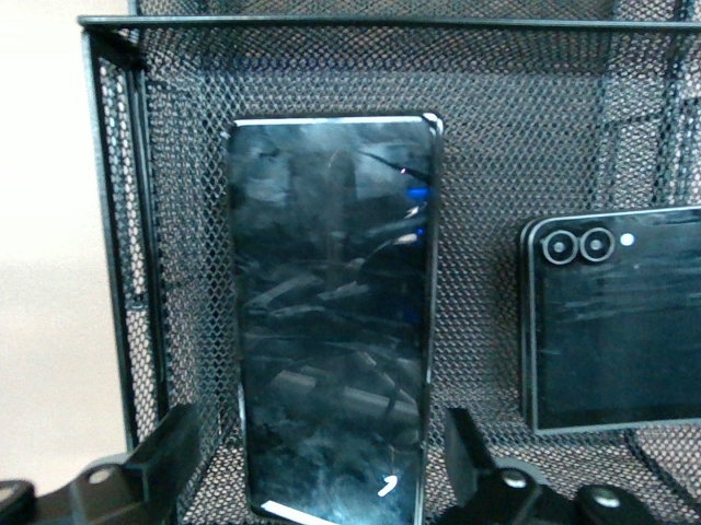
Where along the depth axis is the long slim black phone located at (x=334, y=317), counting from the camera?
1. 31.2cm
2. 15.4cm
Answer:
2
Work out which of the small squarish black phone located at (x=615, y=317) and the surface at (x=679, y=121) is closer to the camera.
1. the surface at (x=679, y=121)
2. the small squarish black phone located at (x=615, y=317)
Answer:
2
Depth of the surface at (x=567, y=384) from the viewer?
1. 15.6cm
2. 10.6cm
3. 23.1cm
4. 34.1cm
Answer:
1
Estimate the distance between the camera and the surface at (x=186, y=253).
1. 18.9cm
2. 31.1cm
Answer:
1
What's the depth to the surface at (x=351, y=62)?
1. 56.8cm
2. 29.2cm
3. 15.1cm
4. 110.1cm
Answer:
3
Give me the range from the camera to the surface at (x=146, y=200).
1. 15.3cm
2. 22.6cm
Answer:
1
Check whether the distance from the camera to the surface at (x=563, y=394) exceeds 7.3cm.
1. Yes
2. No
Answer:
1
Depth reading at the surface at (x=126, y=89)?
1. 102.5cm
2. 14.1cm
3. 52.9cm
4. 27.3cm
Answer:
2
